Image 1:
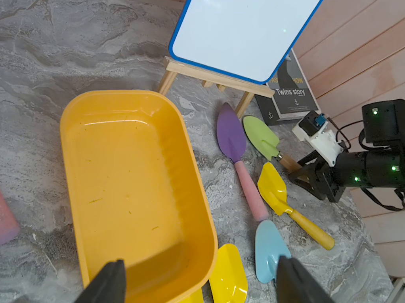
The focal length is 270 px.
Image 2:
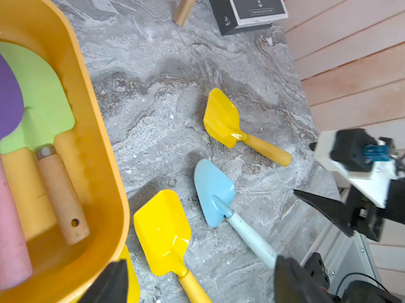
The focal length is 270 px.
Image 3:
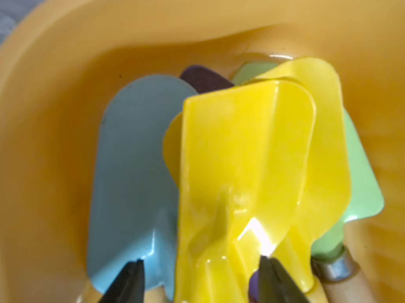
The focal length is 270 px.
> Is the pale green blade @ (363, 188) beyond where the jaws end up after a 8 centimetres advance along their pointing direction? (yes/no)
no
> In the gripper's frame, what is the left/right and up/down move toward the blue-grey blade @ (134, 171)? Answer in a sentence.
Adjust 2.5 centimetres left and 2.6 centimetres up.
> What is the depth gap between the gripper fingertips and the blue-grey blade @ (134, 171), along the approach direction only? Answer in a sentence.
I'd say 1.8 centimetres.
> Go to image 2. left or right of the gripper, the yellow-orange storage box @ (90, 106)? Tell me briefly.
Left for the yellow-orange storage box @ (90, 106).
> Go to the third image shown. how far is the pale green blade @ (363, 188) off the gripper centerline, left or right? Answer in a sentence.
My estimate is 8.3 centimetres right.
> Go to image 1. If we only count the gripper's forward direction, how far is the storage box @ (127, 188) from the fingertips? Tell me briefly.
22.4 centimetres.
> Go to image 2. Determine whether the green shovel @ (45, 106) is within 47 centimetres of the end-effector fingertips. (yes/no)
yes
